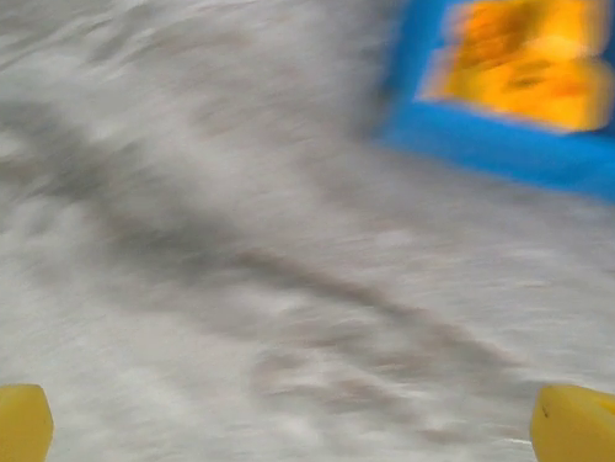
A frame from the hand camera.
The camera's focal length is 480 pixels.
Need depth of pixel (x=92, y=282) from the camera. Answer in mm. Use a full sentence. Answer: Seen from the camera, pixel (x=92, y=282) lies at a depth of 236 millimetres.
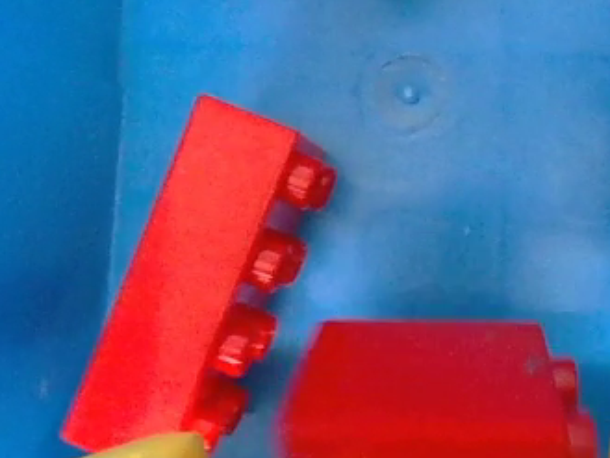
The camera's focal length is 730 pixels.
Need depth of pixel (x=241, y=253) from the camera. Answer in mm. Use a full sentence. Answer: Seen from the camera, pixel (x=241, y=253) lies at a depth of 126 millimetres.
